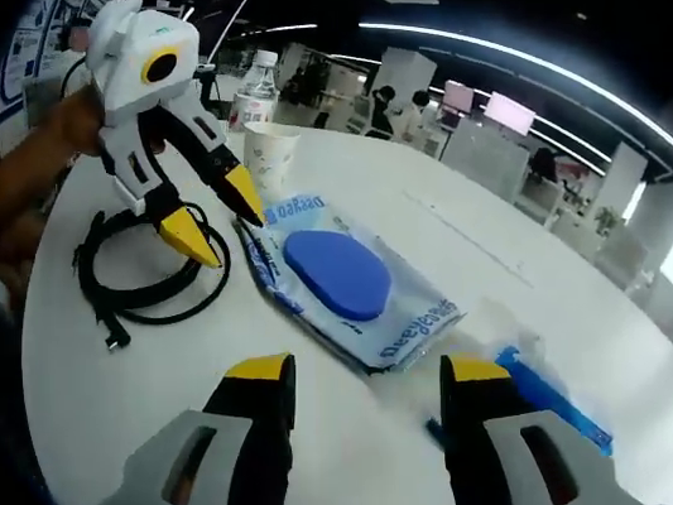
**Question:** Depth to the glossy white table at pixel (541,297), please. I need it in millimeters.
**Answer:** 320 mm

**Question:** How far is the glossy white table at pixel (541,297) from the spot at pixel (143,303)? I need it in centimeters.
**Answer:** 47.6 cm

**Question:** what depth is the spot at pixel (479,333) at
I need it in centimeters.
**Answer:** 22.8 cm

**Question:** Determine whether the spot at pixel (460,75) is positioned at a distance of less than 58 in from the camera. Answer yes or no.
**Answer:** No

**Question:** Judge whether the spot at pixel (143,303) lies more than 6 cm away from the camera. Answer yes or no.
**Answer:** Yes

